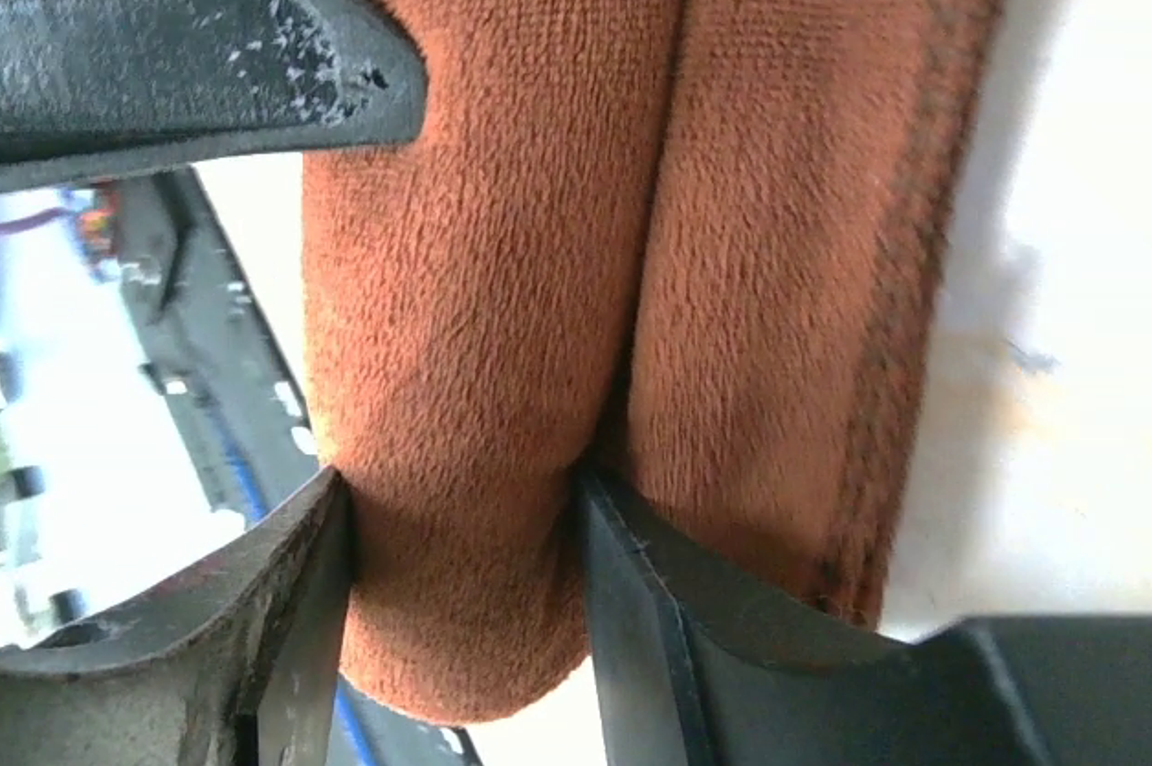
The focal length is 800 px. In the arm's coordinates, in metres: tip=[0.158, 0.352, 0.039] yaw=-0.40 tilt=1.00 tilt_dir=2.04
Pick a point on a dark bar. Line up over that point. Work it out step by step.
Dark bar: pixel (65, 55)
Where the gripper would land: (575, 445)
Error right in the picture: about -0.012 m
Error up in the picture: about 0.072 m
Picture right, in the arm's axes = (cos(yaw), sin(yaw)) = (cos(-0.40), sin(-0.40)) = (0.921, -0.389)
Picture up, in the arm's axes = (-sin(yaw), cos(yaw)) = (0.389, 0.921)
Move = error right * picture right + error up * picture up = -0.012 * (0.921, -0.389) + 0.072 * (0.389, 0.921) = (0.017, 0.071) m
New position = tip + move = (0.158, 0.352) + (0.017, 0.071) = (0.175, 0.423) m
Distance to move = sqrt(0.017^2 + 0.071^2) = 0.073 m
Already lined up (within 0.02 m)? 0.073 >= 0.02, so no
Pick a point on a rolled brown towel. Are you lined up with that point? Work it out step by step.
Rolled brown towel: pixel (487, 385)
Where the gripper would land: (575, 445)
Error right in the picture: about 0.021 m, ignoring height (the point only appears left of the landing spot because of the viewpoint)
Error up in the picture: about 0.027 m
Picture right, in the arm's axes = (cos(yaw), sin(yaw)) = (cos(-0.40), sin(-0.40)) = (0.921, -0.389)
Picture up, in the arm's axes = (-sin(yaw), cos(yaw)) = (0.389, 0.921)
Move = error right * picture right + error up * picture up = 0.021 * (0.921, -0.389) + 0.027 * (0.389, 0.921) = (0.030, 0.017) m
New position = tip + move = (0.158, 0.352) + (0.030, 0.017) = (0.188, 0.369) m
Distance to move = sqrt(0.030^2 + 0.017^2) = 0.034 m
Lined up (within 0.02 m)? 0.034 >= 0.02, so no
